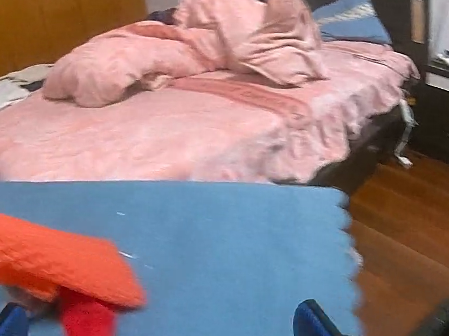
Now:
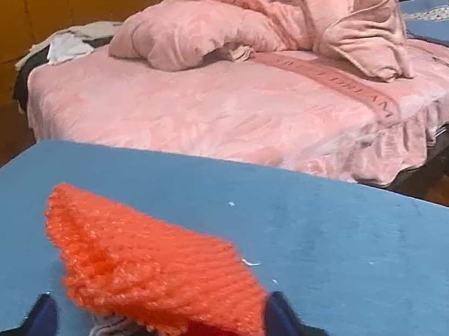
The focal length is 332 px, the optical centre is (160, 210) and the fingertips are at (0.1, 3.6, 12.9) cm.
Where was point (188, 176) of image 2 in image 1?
[84, 196]
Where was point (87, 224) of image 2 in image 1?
out of view
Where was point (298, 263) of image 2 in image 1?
[172, 250]
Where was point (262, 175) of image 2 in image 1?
[147, 187]
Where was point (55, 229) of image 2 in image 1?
out of view
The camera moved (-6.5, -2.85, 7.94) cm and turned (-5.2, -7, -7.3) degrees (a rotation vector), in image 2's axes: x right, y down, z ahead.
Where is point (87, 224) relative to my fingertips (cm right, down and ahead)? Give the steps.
Same point in image 1: out of view, so can't triangulate
Depth ≈ 15.0 cm
Right of the camera = (x - centre x) × depth / focal length = (87 - 160) × 15.0 / 332 = -3.3 cm
Down from the camera = (y - centre y) × depth / focal length = (224 - 210) × 15.0 / 332 = 0.6 cm
From the fingertips = (right, down, depth) - fingertips = (-3.3, 0.6, 15.0) - (0.1, 3.6, 12.9) = (-3.4, -3.0, 2.1) cm
If I closed now, would that point be between the fingertips? no
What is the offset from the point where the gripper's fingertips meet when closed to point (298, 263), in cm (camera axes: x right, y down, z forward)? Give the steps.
Same point in image 1: (172, 250)
Lens distortion: too large to triangulate
Depth ≈ 24.9 cm
Right of the camera ≈ 11.1 cm
Down from the camera ≈ 4.3 cm
From the fingertips = (right, down, depth) - fingertips = (11.1, 4.3, 24.9) - (0.1, 3.6, 12.9) = (11.0, 0.7, 12.0) cm
If I closed now, would that point be between the fingertips? no
